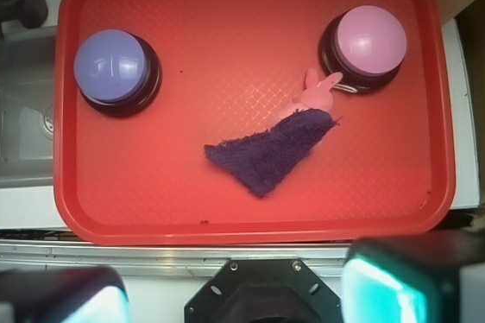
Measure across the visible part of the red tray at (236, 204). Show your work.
Physical span: about 41.9 cm
Opposite edges: (55, 107), (450, 107)
Apparent span = 450 - 55 = 395 px
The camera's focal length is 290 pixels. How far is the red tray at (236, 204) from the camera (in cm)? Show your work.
Depth = focal length * physical span / apparent span = 290 * 41.9 / 395 = 30.8 cm
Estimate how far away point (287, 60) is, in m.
0.303
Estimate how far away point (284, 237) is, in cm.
28.3
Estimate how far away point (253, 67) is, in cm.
30.2
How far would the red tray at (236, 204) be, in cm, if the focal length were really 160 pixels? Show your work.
Depth = focal length * physical span / apparent span = 160 * 41.9 / 395 = 17.0 cm
